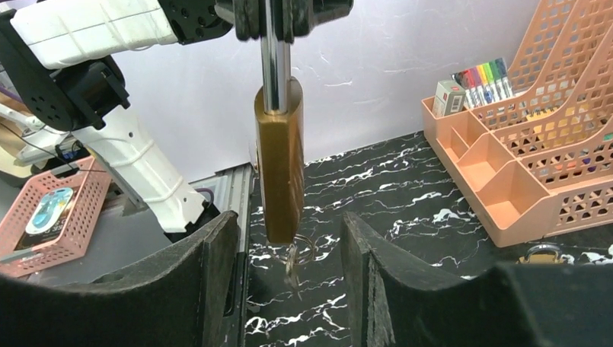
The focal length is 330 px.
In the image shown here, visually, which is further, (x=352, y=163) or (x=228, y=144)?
(x=228, y=144)

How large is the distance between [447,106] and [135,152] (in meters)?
0.534

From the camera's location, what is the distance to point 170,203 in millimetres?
468

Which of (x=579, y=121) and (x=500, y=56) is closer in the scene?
(x=579, y=121)

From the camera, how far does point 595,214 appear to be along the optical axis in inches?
18.11

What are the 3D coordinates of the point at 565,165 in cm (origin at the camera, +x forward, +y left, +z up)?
(50.9, -40.1, 1.2)

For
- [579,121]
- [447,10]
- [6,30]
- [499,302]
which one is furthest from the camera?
[447,10]

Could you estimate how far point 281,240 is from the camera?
0.376ft

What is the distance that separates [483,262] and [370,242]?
1.499 ft

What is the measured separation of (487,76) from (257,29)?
70.3 centimetres

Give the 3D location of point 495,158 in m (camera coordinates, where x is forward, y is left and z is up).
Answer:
(0.558, -0.319, 0.025)

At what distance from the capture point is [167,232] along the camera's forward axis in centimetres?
49.8

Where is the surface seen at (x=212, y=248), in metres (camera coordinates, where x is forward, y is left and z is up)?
(0.103, 0.030, -0.024)

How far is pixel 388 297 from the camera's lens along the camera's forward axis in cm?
7.2

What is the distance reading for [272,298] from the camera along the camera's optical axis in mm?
529

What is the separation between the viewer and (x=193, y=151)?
0.802 meters

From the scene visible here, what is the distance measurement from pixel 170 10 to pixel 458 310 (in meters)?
0.277

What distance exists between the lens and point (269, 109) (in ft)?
0.320

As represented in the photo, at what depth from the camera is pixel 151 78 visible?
2.241 ft

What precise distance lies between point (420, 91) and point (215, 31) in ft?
1.989

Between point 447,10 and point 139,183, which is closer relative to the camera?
point 139,183

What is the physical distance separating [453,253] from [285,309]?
0.271 meters

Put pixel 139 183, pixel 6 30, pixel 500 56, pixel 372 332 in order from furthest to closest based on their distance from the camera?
pixel 500 56 → pixel 139 183 → pixel 6 30 → pixel 372 332
